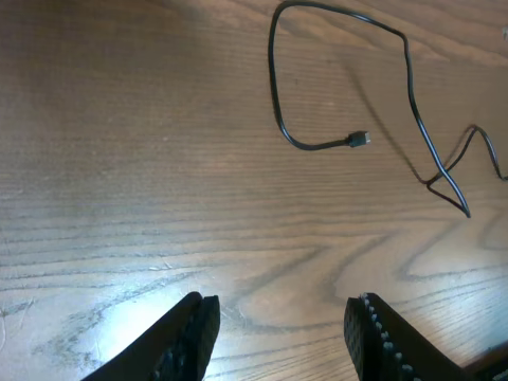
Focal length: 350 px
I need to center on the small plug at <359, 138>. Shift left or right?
Right
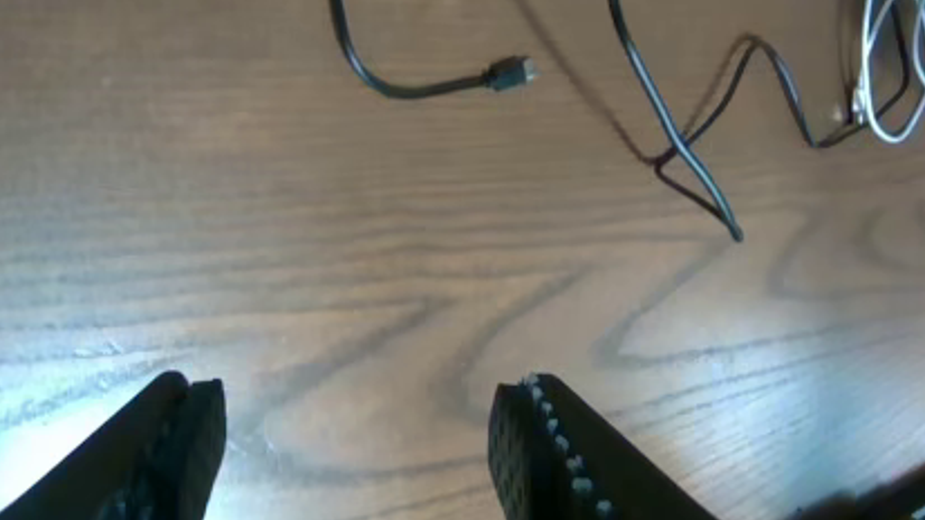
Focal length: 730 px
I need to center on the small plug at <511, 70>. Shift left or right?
Right
